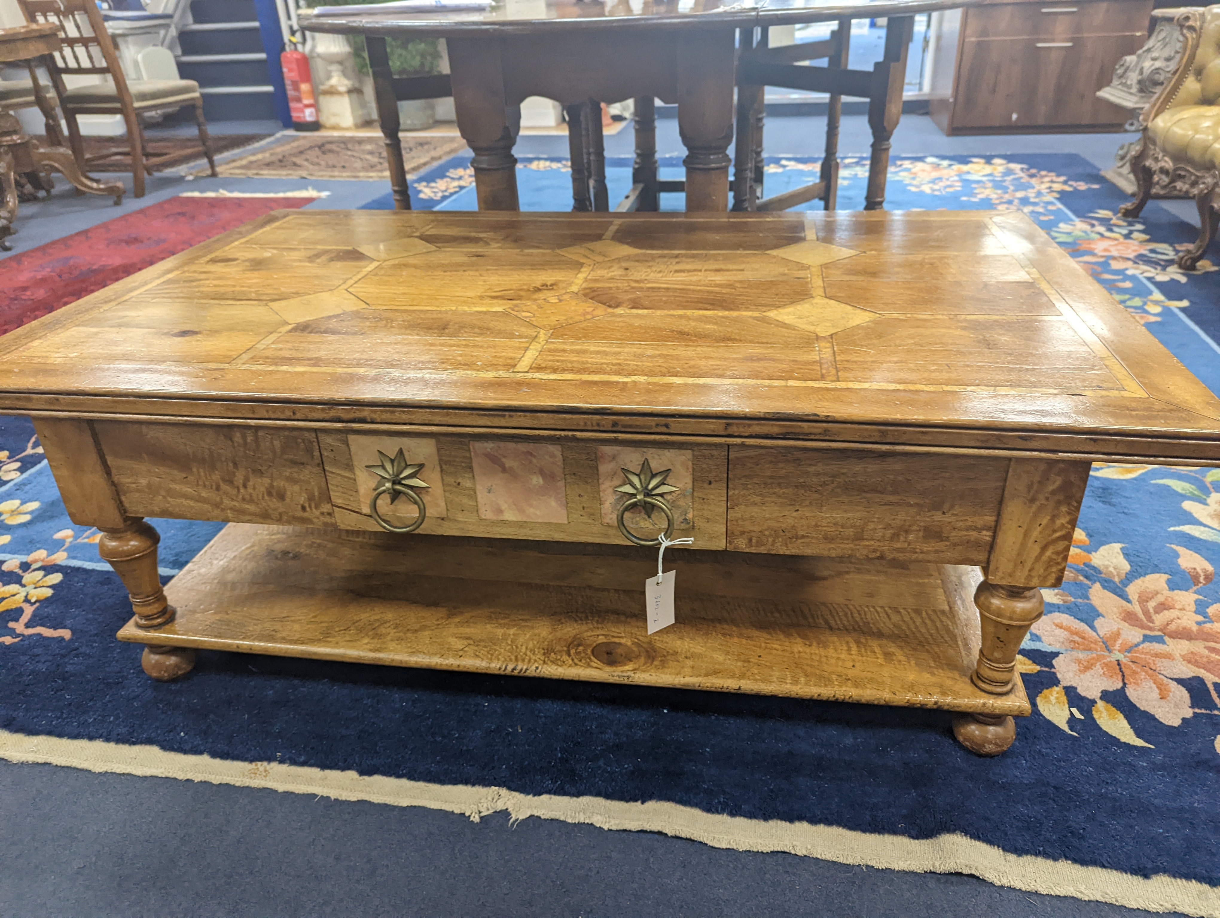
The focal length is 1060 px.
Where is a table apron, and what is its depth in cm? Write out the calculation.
Pixel: (585, 492)
Opposite edges: (50, 462), (1075, 513)
Span in the image = √((1075 − 50)² + (513 − 462)²) = 1026 px
Real span ≈ 116.6 cm
Depth = focal length × real span / span in the image = 1060 × 116.6 / 1026 = 120.5 cm
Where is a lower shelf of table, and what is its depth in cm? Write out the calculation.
Pixel: (588, 615)
Opposite edges: (125, 627), (1021, 688)
Span in the image = √((1021 − 125)² + (688 − 627)²) = 898 px
Real span ≈ 119.2 cm
Depth = focal length × real span / span in the image = 1060 × 119.2 / 898 = 140.7 cm
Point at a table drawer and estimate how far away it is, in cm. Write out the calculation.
Pixel: (530, 486)
Opposite edges: (328, 476), (724, 494)
Span in the image = √((724 − 328)² + (494 − 476)²) = 396 px
Real span ≈ 45.5 cm
Depth = focal length × real span / span in the image = 1060 × 45.5 / 396 = 121.8 cm
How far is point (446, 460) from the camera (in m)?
1.221
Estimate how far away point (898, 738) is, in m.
1.326
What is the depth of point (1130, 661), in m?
1.432
